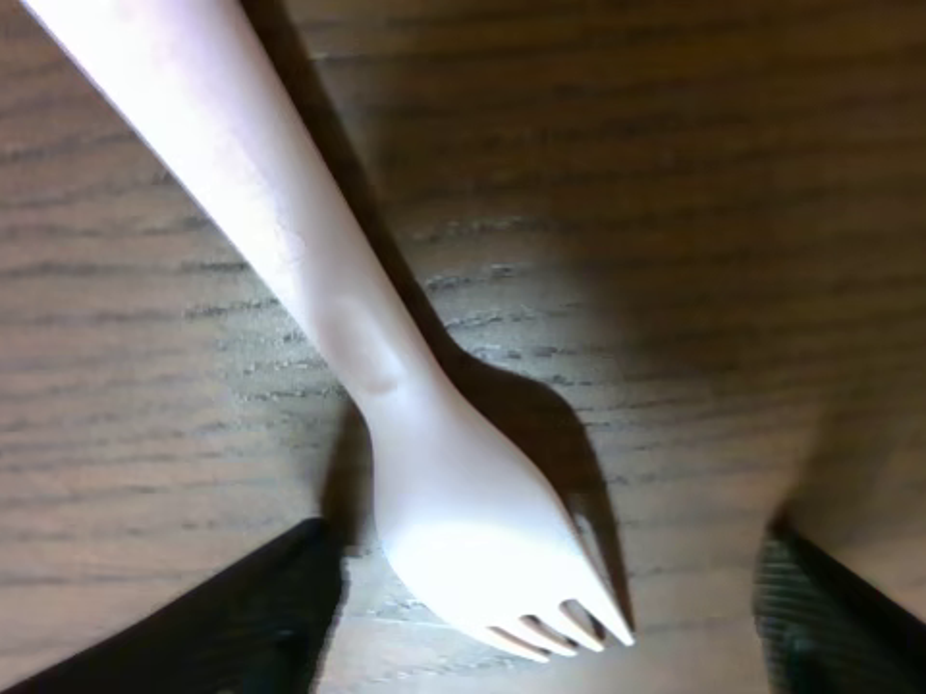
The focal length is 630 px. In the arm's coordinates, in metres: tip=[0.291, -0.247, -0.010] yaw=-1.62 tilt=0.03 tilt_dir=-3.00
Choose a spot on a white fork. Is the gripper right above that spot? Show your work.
White fork: at (481, 540)
Spot straight below the gripper: (544, 573)
Offset right in the image ≈ -0.009 m
Offset up in the image ≈ 0.014 m
Image right, in the arm's axes = (cos(yaw), sin(yaw)) = (cos(-1.62), sin(-1.62)) = (-0.049, -0.999)
Image up, in the arm's axes = (-sin(yaw), cos(yaw)) = (0.999, -0.049)
Move = offset right · image right + offset up · image up = -0.009 · (-0.049, -0.999) + 0.014 · (0.999, -0.049) = (0.014, 0.008) m
Target = tip + move = (0.291, -0.247) + (0.014, 0.008) = (0.305, -0.239) m
Distance to move = √(0.014² + 0.008²) = 0.016 m
Lined up (within 0.02 m)? 0.016 < 0.02, so yes
